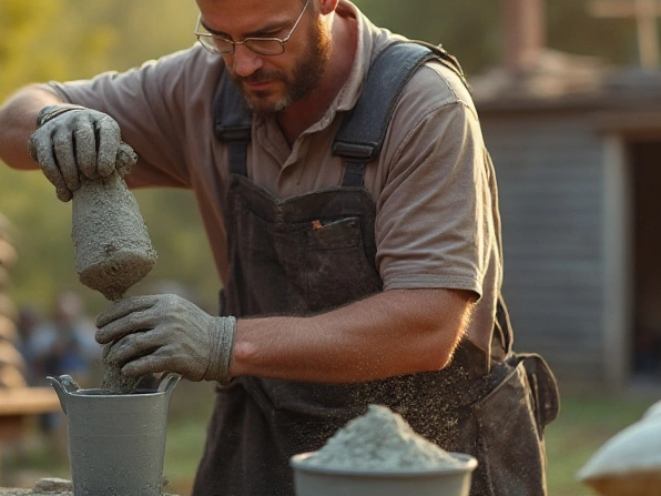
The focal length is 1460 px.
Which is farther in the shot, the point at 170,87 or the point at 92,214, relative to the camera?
the point at 170,87

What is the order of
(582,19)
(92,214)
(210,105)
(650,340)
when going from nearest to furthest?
(92,214)
(210,105)
(650,340)
(582,19)

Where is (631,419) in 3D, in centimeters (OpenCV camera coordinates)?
(275, 157, 1355)

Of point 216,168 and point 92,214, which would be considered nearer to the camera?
point 92,214

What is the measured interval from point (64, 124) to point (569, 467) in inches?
308

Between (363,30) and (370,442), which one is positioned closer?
(370,442)

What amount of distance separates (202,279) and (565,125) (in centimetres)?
2539

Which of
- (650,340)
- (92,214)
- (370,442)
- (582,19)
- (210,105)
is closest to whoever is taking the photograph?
(370,442)

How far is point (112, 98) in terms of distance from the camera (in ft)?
12.7

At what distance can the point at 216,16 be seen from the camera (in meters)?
3.29

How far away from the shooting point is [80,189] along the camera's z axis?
3.15 metres

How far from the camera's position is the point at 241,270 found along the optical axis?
3669 millimetres

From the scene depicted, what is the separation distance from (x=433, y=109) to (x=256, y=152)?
0.53 m

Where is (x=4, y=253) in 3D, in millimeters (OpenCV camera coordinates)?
(-2008, 35, 8920)

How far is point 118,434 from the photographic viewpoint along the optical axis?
9.68 feet

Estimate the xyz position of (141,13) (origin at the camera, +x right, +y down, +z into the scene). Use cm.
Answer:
(-585, -725, 4484)

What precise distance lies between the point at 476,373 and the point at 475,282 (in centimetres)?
46

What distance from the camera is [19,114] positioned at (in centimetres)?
376

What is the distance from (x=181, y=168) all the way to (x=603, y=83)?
42.4 feet

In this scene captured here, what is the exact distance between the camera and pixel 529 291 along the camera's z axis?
51.9 ft

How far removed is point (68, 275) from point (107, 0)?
1166 centimetres

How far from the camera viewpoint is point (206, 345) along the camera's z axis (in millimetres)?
3007

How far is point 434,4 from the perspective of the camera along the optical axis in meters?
29.0
